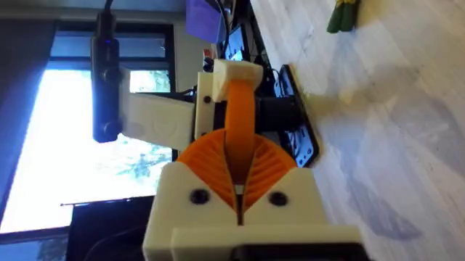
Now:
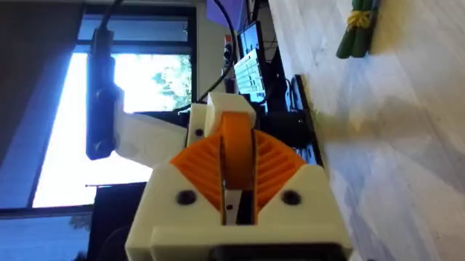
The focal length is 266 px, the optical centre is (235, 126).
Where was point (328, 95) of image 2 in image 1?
[318, 76]
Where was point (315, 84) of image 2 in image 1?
[304, 69]
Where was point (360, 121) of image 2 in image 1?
[351, 93]
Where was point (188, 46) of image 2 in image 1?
[166, 61]
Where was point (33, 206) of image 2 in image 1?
[1, 231]
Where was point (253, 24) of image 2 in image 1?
[238, 27]
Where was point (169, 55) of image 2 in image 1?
[146, 71]
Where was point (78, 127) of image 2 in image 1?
[51, 145]
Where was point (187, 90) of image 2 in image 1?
hidden
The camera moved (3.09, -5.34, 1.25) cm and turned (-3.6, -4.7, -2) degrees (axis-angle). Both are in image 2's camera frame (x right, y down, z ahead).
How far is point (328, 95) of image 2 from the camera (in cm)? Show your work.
In image 1: (318, 76)
Lens distortion: small
Corrected for the turn = (318, 76) rotated by (3.6, 4.7, 2) degrees = (346, 60)
Disparity in y = 60 - 95 = -35 px
Pixels from centre = 60 - 126 = -66 px
Depth = (focal length × move down - pixels from centre × move ahead) / disparity = (266 × (-5.34) - (-66) × 1.25) / (-35) = (-1420.44 - (-82.5)) / (-35) = -1337.94 / (-35) = 38.2 cm
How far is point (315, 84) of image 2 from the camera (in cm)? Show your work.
In image 1: (304, 69)
Lens distortion: small
Corrected for the turn = (304, 69) rotated by (3.6, 4.7, 2) degrees = (331, 52)
Disparity in y = 52 - 84 = -32 px
Pixels from centre = 52 - 126 = -74 px
Depth = (focal length × move down - pixels from centre × move ahead) / disparity = (266 × (-5.34) - (-74) × 1.25) / (-32) = (-1420.44 - (-92.5)) / (-32) = -1327.94 / (-32) = 41.5 cm
